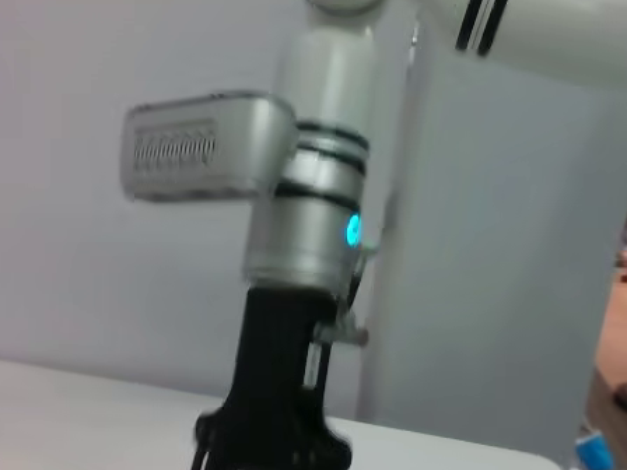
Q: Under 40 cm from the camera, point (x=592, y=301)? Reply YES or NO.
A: NO.
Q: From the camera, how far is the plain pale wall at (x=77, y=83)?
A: 80.0 cm.
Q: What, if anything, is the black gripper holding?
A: Nothing that can be seen.
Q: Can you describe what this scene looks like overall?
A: A silver and white robot arm with a black gripper attached at its end stands over a white surface. Pale grey panels or walls fill the background, and a small blue object and some brownish clutter are partly visible at the right edge. The picture is somewhat blurry.
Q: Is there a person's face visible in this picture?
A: No, there is no face visible in the picture.
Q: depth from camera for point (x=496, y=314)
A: 86.4 cm.
